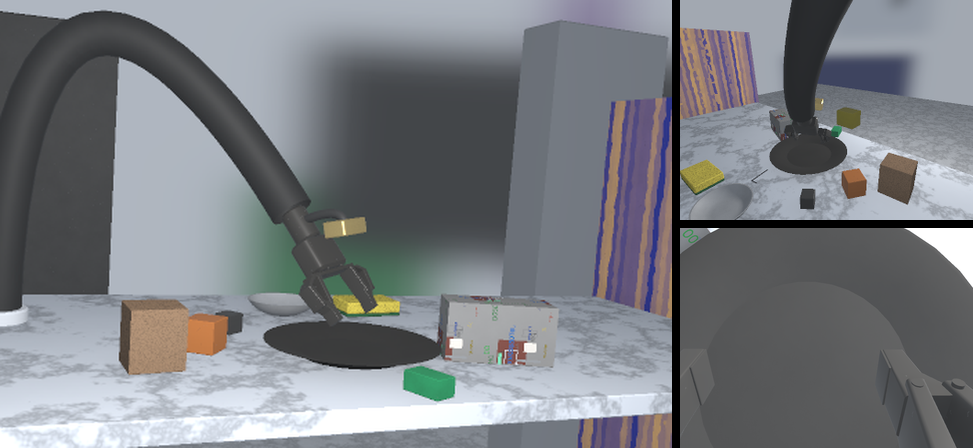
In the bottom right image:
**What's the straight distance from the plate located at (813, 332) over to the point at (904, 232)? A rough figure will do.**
0.10 m

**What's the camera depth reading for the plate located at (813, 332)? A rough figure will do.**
0.18 m

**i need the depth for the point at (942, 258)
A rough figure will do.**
0.17 m

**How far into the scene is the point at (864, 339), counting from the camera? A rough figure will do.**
0.18 m

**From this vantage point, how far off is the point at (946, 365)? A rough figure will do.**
0.16 m

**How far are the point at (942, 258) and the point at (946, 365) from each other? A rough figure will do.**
0.07 m

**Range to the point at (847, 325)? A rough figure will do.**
0.18 m

